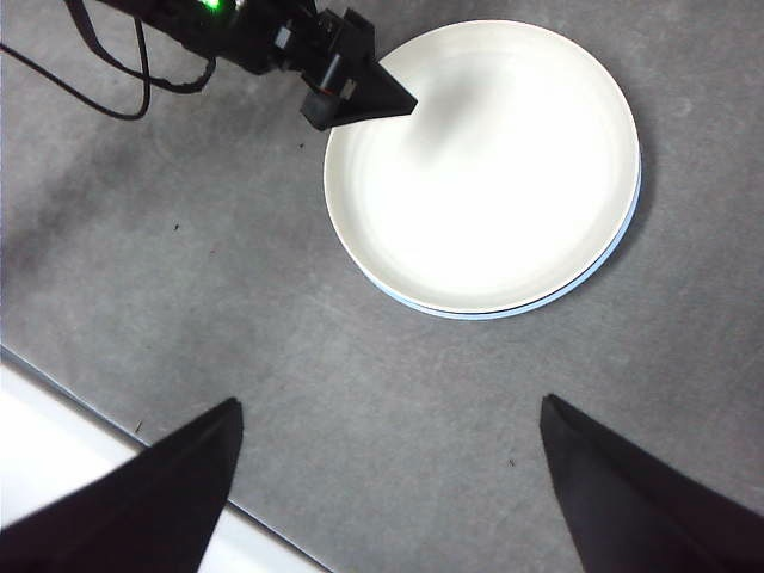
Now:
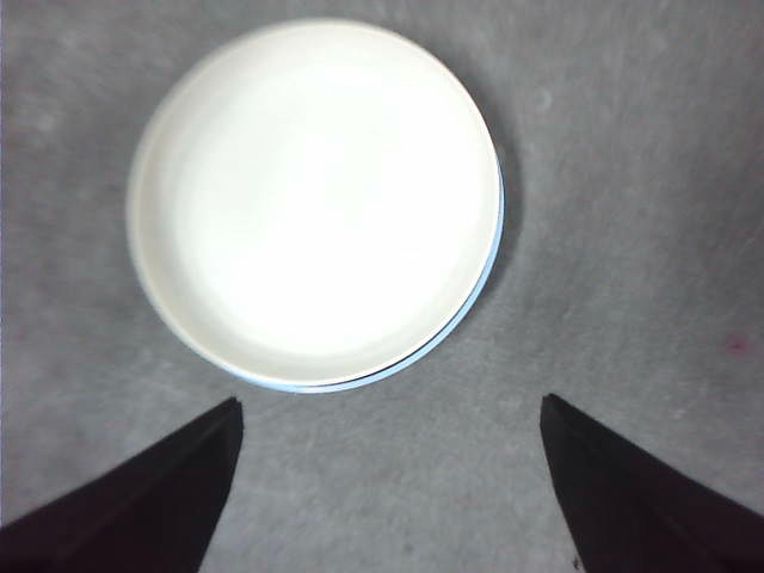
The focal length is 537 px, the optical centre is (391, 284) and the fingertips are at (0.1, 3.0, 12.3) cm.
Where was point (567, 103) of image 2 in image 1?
[705, 111]
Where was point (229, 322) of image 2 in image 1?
[386, 258]
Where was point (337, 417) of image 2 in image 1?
[463, 348]
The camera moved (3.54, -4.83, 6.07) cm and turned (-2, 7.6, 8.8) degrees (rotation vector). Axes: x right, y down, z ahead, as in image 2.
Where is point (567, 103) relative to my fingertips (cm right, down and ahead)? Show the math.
In image 1: (705, 111)
Lens distortion: small
Without the rotation = (705, 111) rotated by (2, -7.6, -8.8) degrees = (590, 63)
Shift in y = 63 - 103 = -40 px
Pixels from centre = 63 - 284 = -221 px
Depth = (focal length * move down - pixels from centre * move ahead) / shift = (537 * (-4.83) - (-221) * 6.07) / (-40) = (-2593.71 - (-1341.47)) / (-40) = -1252.24 / (-40) = 31.3 cm
Right of the camera = (x - centre x) * depth / focal length = (567 - 391) * 31.3 / 537 = 10.3 cm
Down from the camera = (y - centre y) * depth / focal length = (103 - 284) * 31.3 / 537 = -10.5 cm
From the fingertips = (right, down, depth) - fingertips = (10.3, -10.5, 31.3) - (0.1, 3.0, 12.3) = (10.2, -13.5, 19.0) cm
Between the fingers? no
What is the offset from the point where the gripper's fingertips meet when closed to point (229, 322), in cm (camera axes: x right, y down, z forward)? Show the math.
In image 1: (386, 258)
Lens distortion: small
Without the rotation = (386, 258) rotated by (2, -7.6, -8.8) degrees = (309, 245)
Shift in x = 309 - 229 = 80 px
Pixels from centre = 309 - 391 = -82 px
Depth = (focal length * move right - pixels from centre * move ahead) / shift = (537 * 3.54 - (-82) * 6.07) / 80 = (1900.98 - (-497.74)) / 80 = 2398.72 / 80 = 30.0 cm
Right of the camera = (x - centre x) * depth / focal length = (229 - 391) * 30.0 / 537 = -9.1 cm
Down from the camera = (y - centre y) * depth / focal length = (322 - 284) * 30.0 / 537 = 2.1 cm
From the fingertips = (right, down, depth) - fingertips = (-9.1, 2.1, 30.0) - (0.1, 3.0, 12.3) = (-9.2, -0.9, 17.7) cm
Between the fingers? no
